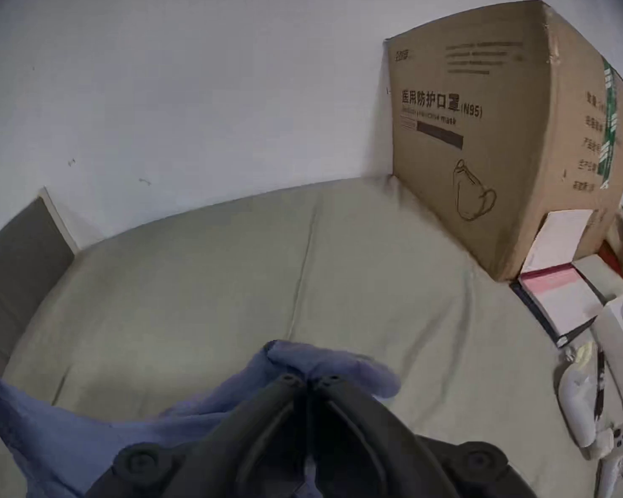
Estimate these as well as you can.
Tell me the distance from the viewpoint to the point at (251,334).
351 millimeters
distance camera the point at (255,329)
359 millimeters
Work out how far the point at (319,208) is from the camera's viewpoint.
667 millimeters
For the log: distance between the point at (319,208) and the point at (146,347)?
542 millimeters
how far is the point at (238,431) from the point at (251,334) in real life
314 millimeters
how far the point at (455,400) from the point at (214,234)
659 millimeters
